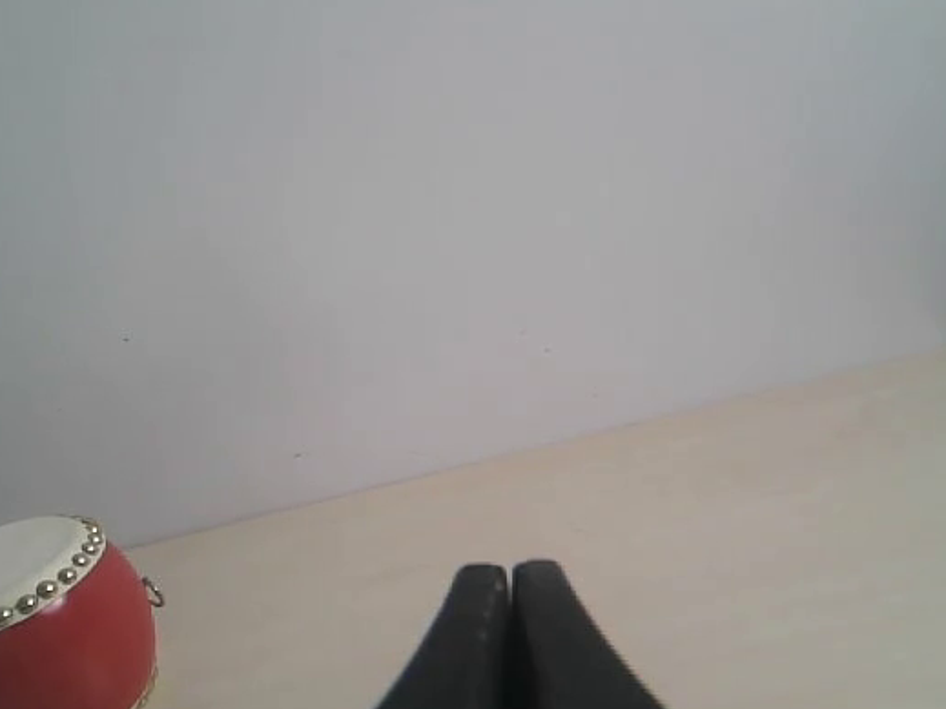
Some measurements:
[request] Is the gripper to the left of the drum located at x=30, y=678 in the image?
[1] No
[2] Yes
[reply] [1]
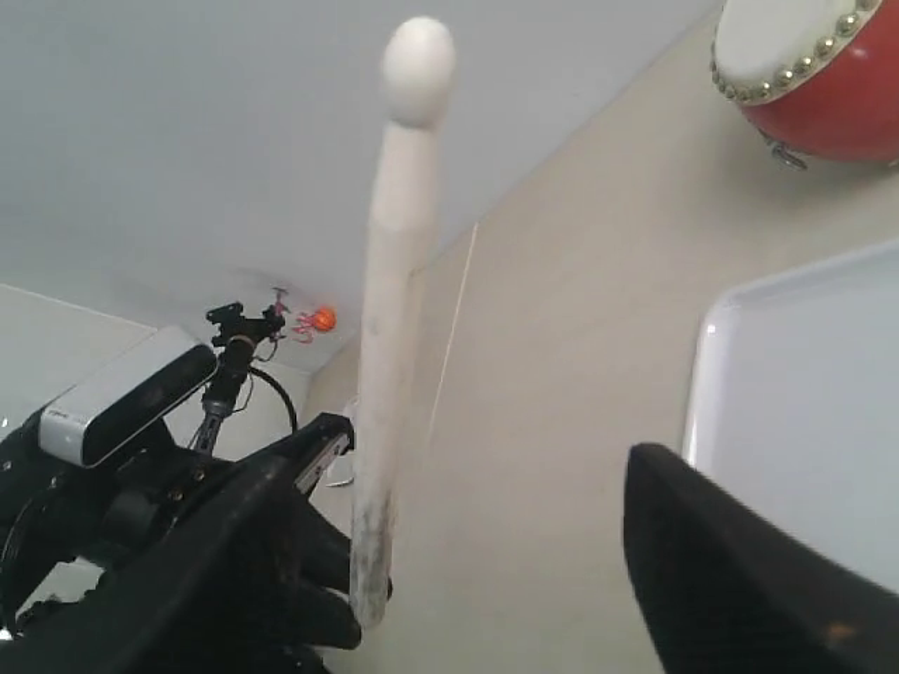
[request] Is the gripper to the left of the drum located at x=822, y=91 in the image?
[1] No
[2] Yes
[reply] [2]
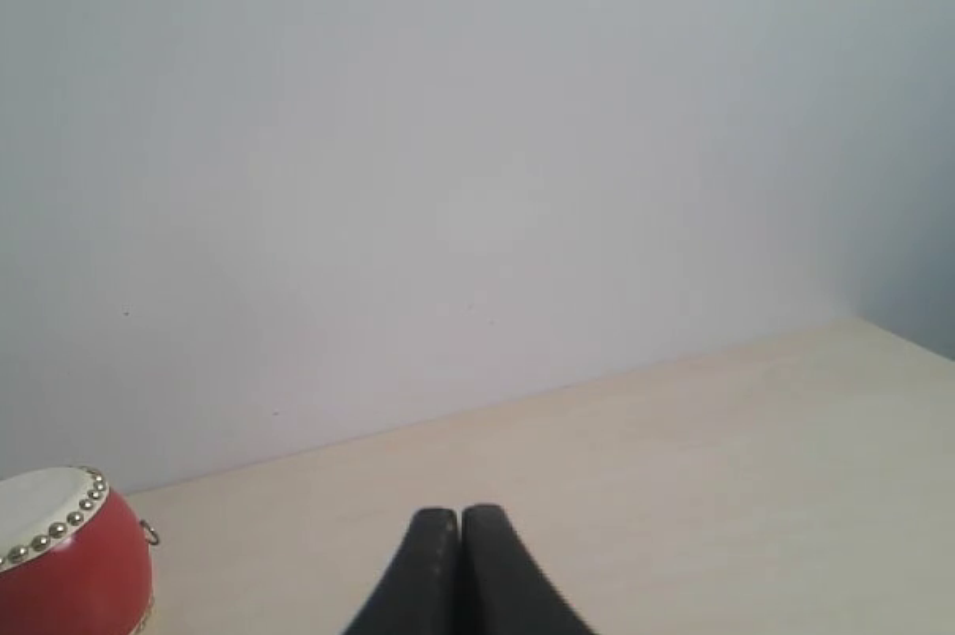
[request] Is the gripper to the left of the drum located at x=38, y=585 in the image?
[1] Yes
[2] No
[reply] [2]
